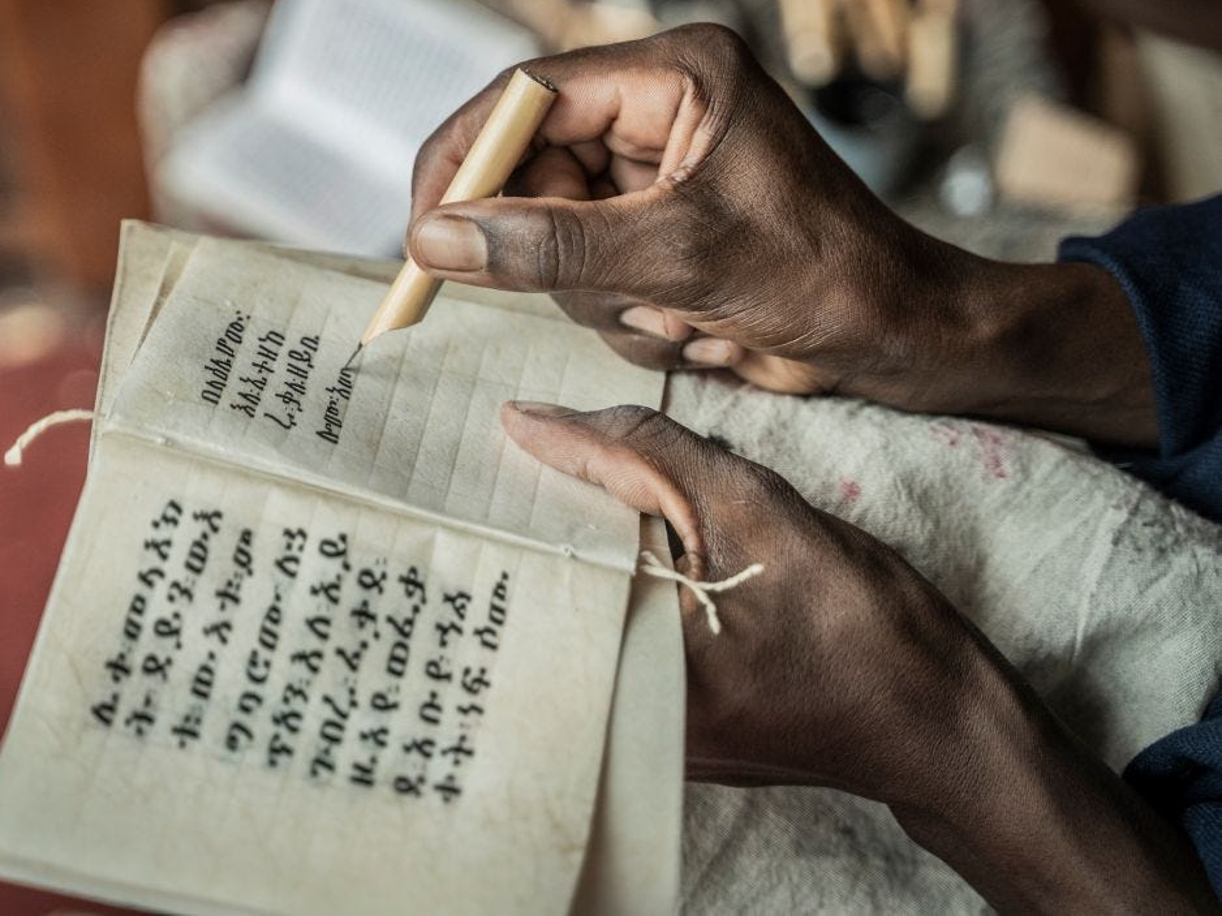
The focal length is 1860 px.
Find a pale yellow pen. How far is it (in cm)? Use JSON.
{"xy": [469, 185], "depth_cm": 48.3}
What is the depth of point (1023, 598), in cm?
50.3
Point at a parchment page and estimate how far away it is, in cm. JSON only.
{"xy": [382, 408], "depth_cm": 47.0}
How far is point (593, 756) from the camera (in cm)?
42.6
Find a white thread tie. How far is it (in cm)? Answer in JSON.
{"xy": [698, 585], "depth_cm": 44.0}
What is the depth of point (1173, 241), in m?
0.542
